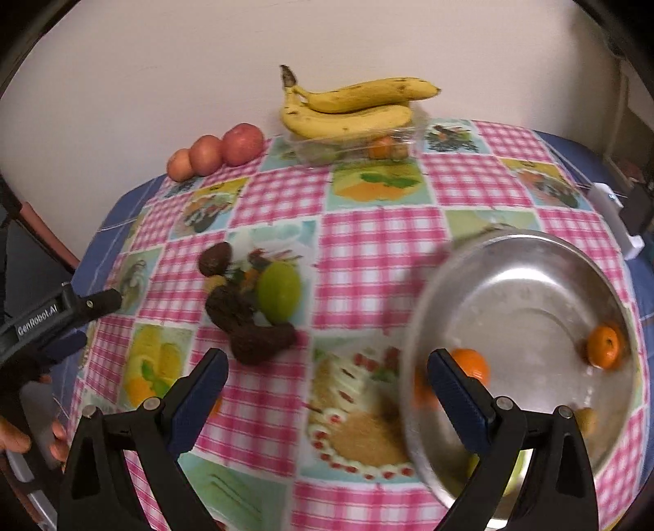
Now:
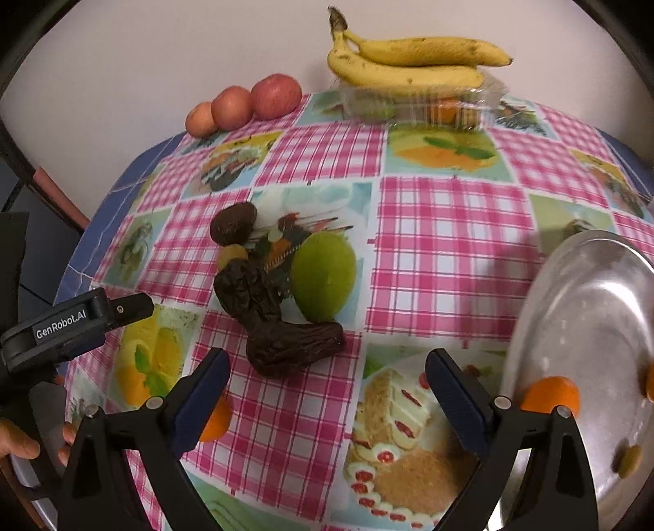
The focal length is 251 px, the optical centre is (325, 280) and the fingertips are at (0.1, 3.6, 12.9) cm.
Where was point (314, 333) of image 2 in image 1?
[275, 332]
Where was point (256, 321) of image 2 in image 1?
[235, 328]
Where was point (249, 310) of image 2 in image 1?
[230, 320]
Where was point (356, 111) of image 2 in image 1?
[306, 158]
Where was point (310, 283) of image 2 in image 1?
[269, 299]
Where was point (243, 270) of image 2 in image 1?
[224, 293]
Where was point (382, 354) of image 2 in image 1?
[324, 344]
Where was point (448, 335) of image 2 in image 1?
[373, 327]
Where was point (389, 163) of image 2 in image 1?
[330, 202]
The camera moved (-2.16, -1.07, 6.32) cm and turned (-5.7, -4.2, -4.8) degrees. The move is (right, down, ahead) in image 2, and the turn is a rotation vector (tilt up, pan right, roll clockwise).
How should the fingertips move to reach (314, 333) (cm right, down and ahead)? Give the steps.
Match in image 1: (275, 332)
Lens distortion: small
With the camera's turn undone = (275, 332) rotated by (5.7, 4.2, 4.8) degrees = (291, 302)
Parallax in y = 302 - 333 = -31 px
Pixels from centre = 302 - 280 = 22 px
Depth = (focal length · move down - pixels from centre · move ahead) / parallax = (251 · (-1.07) - 22 · 6.32) / (-31) = (-268.57 - 139.04) / (-31) = -407.61 / (-31) = 13.1 cm
Right of the camera = (x - centre x) · depth / focal length = (314 - 325) · 13.1 / 251 = -0.6 cm
Down from the camera = (y - centre y) · depth / focal length = (333 - 280) · 13.1 / 251 = 2.8 cm
From the fingertips = (right, down, depth) - fingertips = (-0.6, 2.8, 13.1) - (0.1, 3.6, 12.9) = (-0.7, -0.8, 0.2) cm
Would the fingertips close on that exact spot? yes
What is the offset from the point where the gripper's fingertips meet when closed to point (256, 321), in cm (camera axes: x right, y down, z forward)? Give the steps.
Match in image 1: (235, 328)
Lens distortion: too large to triangulate
Depth by eye ≈ 14.5 cm
Right of the camera ≈ -4.2 cm
Down from the camera ≈ 2.4 cm
From the fingertips = (right, down, depth) - fingertips = (-4.2, 2.4, 14.5) - (0.1, 3.6, 12.9) = (-4.3, -1.2, 1.6) cm
Would the fingertips close on that exact spot? no
